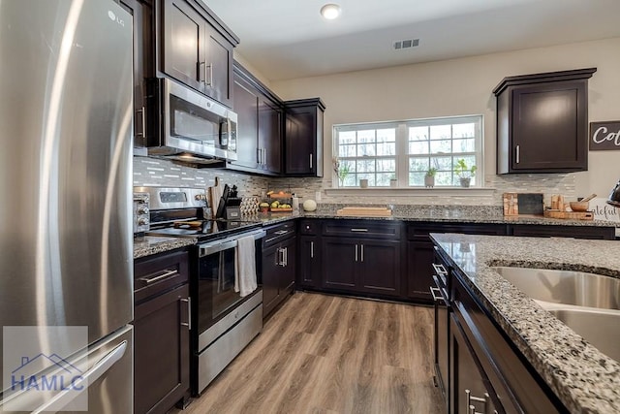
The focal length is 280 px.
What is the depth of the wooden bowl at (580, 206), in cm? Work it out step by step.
Edge pixels: (569, 206), (588, 206)
Real size ≈ 19.2 cm
Size in pixels = 588 − 569 = 19 px
Distance = focal length × real size / size in pixels = 280 × 19.2 / 19 = 282.9 cm
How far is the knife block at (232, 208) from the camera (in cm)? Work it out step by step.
Edge pixels: (233, 197), (232, 220)
Real size ≈ 21.1 cm
Size in pixels = √((233 − 232)² + (220 − 197)²) = 23 px
Distance = focal length × real size / size in pixels = 280 × 21.1 / 23 = 256.9 cm
